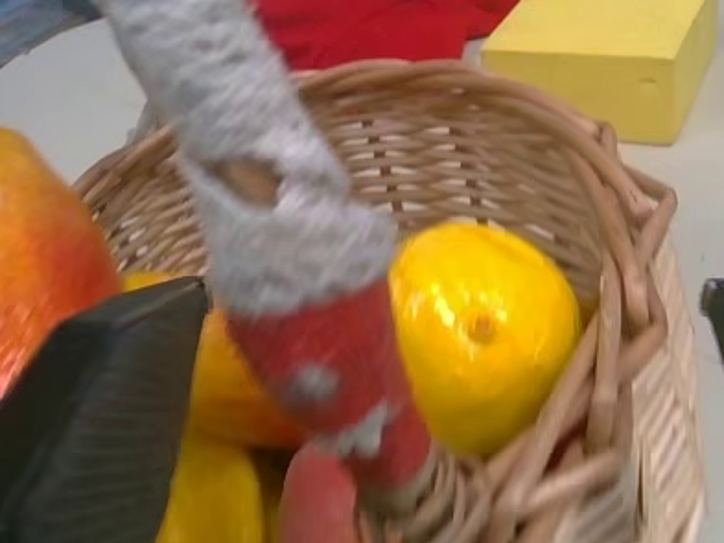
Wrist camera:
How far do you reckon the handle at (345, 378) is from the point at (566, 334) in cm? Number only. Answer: 9.6
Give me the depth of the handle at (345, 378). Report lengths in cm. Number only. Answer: 8.4
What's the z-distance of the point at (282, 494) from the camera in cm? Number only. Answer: 19.2
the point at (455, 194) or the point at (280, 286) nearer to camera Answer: point at (280, 286)
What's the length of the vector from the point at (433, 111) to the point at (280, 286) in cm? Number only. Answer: 17.2
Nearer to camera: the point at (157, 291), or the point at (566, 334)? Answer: point at (157, 291)
